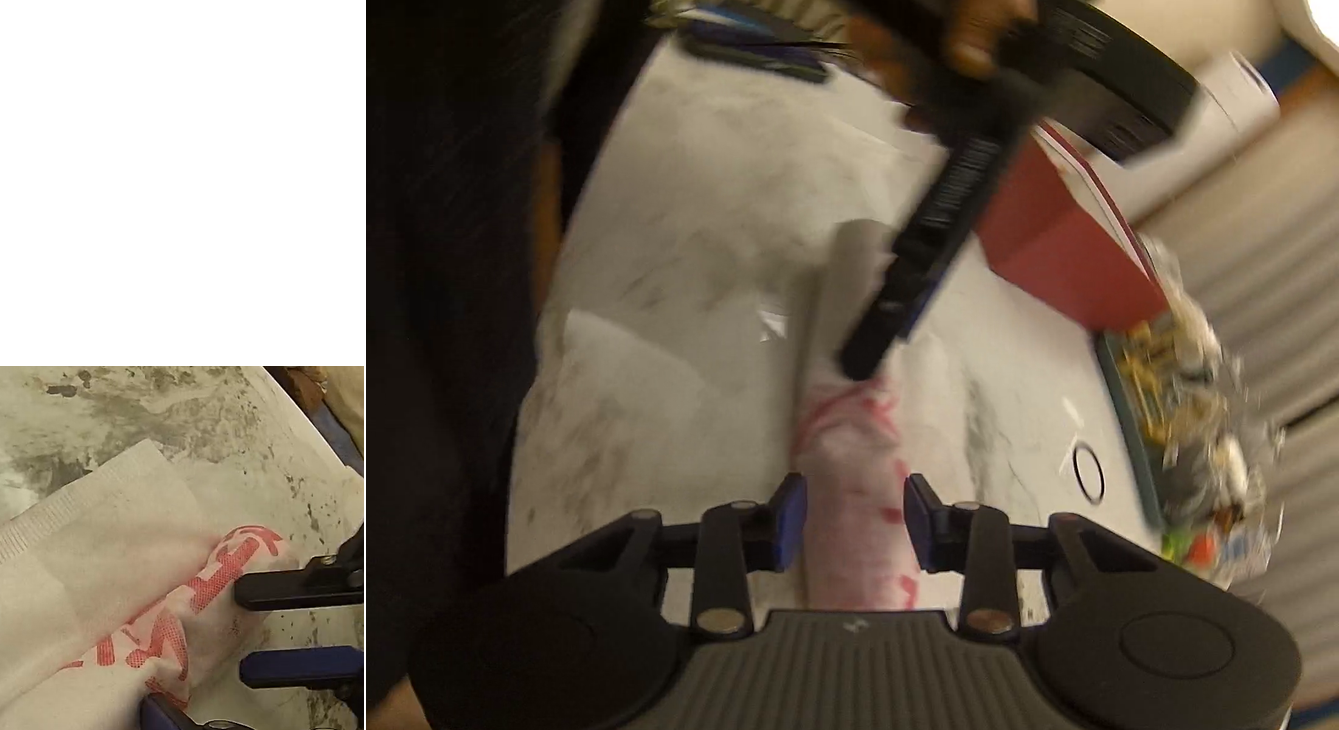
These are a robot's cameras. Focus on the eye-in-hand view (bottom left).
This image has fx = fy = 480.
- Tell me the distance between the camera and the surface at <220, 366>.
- 30.7 cm
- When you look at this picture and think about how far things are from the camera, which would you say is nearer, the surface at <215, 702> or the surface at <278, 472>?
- The surface at <215, 702>
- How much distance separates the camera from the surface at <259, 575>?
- 18.7 cm
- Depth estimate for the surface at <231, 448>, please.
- 27.8 cm
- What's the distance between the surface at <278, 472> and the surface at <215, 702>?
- 15.2 cm
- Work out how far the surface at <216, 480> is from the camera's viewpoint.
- 25.9 cm
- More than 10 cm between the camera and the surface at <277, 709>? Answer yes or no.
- Yes
